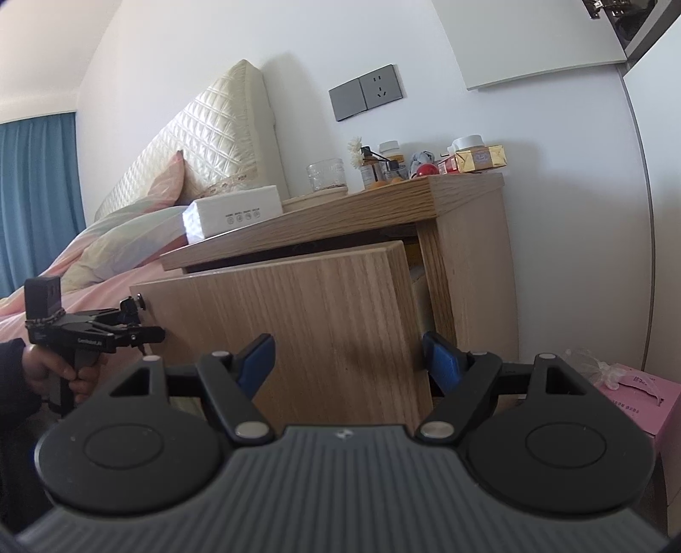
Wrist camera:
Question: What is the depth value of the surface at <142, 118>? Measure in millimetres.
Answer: 1157 millimetres.

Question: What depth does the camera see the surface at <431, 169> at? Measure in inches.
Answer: 15.4 inches.

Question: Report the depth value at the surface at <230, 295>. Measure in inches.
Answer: 7.3 inches.

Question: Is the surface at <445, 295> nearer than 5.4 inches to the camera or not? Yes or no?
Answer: No.

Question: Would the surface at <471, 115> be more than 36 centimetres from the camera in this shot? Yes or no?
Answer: Yes.

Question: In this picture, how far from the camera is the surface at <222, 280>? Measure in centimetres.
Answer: 18.9 centimetres.

